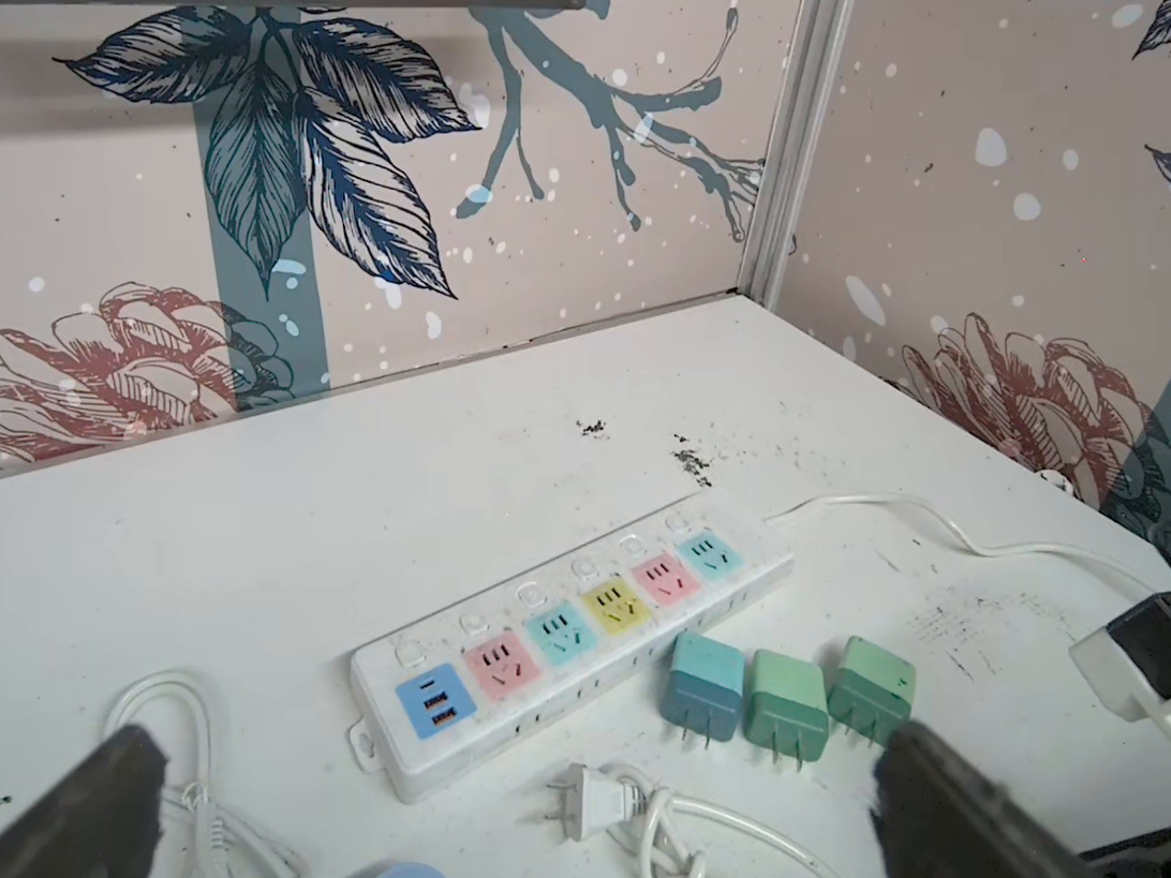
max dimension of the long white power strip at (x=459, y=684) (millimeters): 306
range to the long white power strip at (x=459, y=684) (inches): 16
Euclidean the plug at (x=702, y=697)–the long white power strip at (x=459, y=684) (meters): 0.14
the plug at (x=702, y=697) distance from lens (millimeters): 409
